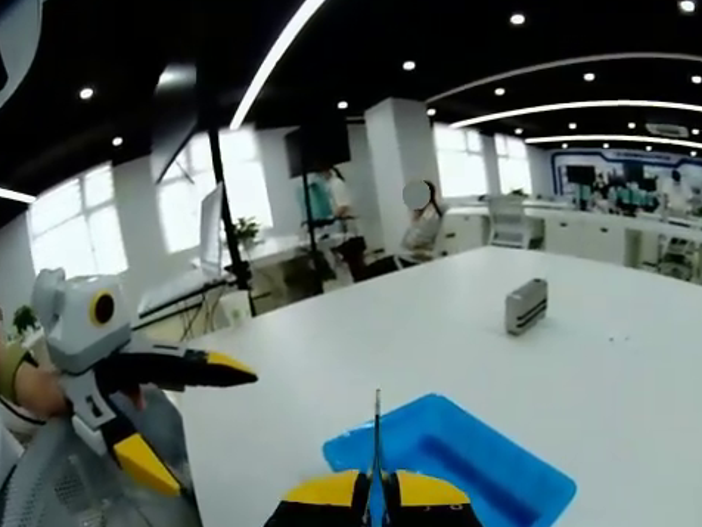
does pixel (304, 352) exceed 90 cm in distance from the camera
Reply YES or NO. NO.
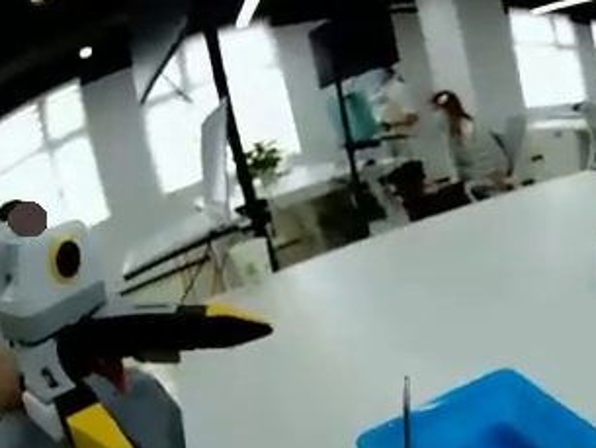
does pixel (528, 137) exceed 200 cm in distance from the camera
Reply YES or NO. YES.
